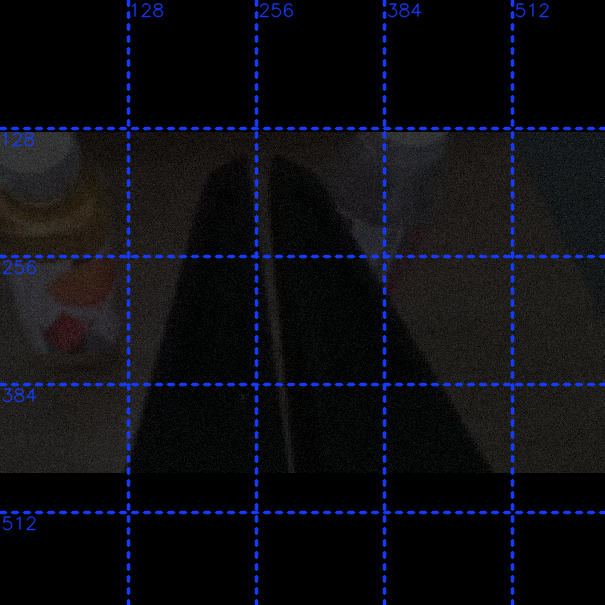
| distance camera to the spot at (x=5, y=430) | 0.435 m |
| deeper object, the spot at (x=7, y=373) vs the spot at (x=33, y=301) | the spot at (x=7, y=373) |
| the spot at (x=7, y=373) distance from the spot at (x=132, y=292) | 0.101 m |
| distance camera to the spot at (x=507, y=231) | 0.581 m |
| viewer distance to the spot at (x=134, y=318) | 0.488 m |
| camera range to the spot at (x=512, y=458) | 0.494 m |
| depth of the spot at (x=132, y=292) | 0.498 m |
